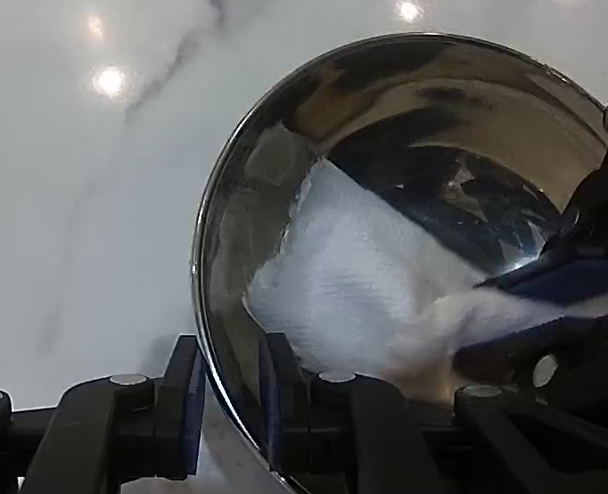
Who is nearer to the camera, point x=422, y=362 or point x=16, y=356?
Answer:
point x=422, y=362
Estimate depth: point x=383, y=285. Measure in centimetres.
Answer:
16.8 centimeters
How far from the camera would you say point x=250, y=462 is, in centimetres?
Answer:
19.2 centimeters
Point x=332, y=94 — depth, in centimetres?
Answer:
16.8 centimeters
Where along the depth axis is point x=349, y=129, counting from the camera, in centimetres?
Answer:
17.2 centimeters
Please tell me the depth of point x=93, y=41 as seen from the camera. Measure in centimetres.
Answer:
23.2 centimeters
